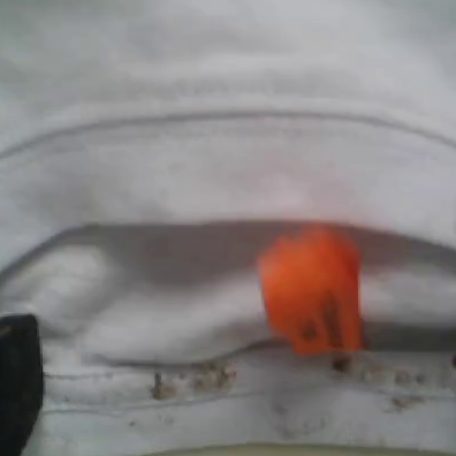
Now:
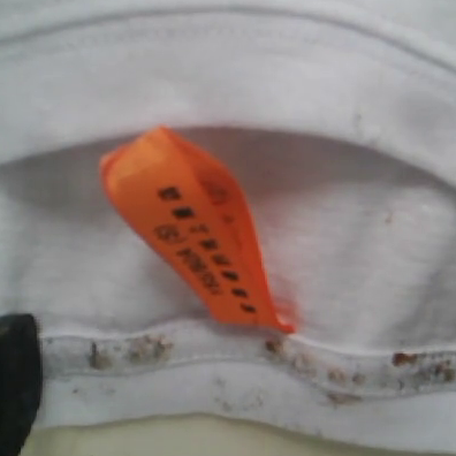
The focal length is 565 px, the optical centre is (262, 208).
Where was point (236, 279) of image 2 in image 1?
moved
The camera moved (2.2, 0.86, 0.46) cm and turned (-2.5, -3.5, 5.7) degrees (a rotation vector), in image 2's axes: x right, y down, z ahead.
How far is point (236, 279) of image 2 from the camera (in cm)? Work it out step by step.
In image 1: it moved, so can't triangulate
Estimated depth ≈ 10.2 cm
